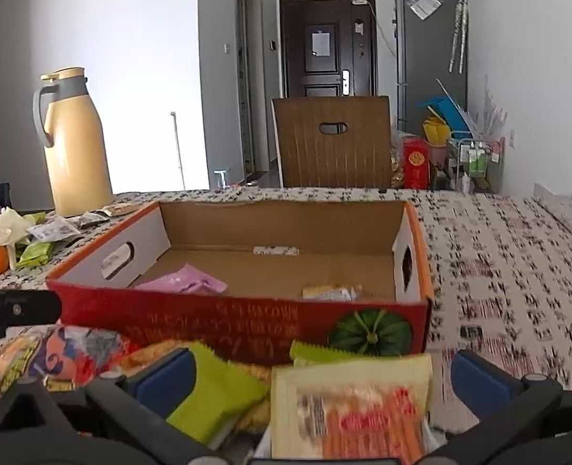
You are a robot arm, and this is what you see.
| depth at the spot at pixel (350, 93) | 15 feet |
| distance between the spot at pixel (433, 27) and the spot at pixel (130, 197) | 9 feet |
| greater camera distance (the spot at pixel (429, 59), the spot at pixel (130, 197)) | the spot at pixel (429, 59) |
| straight-line distance the spot at pixel (162, 27) to the spot at pixel (429, 59) | 7 feet |
| distance between the spot at pixel (350, 93) and the spot at pixel (415, 47) | 6 feet |
| the spot at pixel (231, 23) camera distance | 10 feet |
